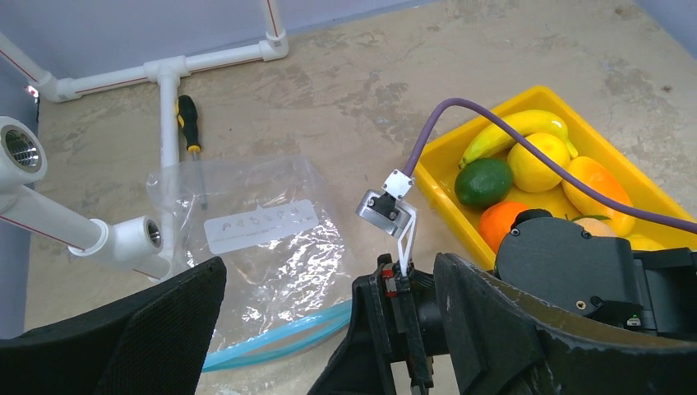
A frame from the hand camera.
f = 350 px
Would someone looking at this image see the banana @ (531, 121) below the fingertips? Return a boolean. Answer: False.
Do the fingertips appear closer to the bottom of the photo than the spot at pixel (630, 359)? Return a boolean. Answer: False.
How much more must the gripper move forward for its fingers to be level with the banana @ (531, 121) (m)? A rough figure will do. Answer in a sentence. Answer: Along where the gripper points, the separation between its tips and the banana @ (531, 121) is 0.32 m.
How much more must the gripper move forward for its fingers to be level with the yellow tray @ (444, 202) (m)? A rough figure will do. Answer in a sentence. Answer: Along where the gripper points, the separation between its tips and the yellow tray @ (444, 202) is 0.21 m.
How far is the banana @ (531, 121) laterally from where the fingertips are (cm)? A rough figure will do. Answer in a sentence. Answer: The off-center distance of the banana @ (531, 121) from the gripper centerline is 25 cm right.
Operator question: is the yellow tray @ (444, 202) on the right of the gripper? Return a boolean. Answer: true
